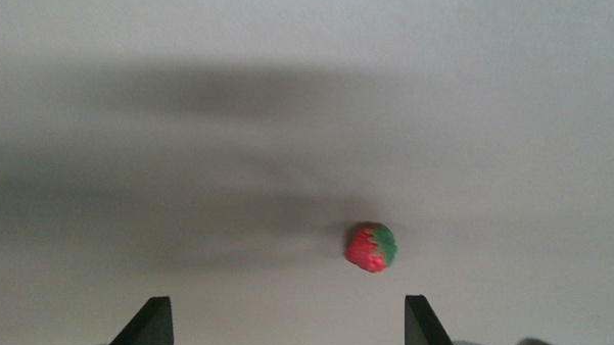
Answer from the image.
Question: how far sideways is the small red berry from the tool tip
Answer: Laterally, the small red berry lies away from the gripper tips by 0.050 meters right.

Question: Robot, how far forward along the approach axis is the small red berry from your fingertips?
Answer: Counting only the direction the gripper points, the small red berry is ahead of the jaw tips by 0.104 meters.

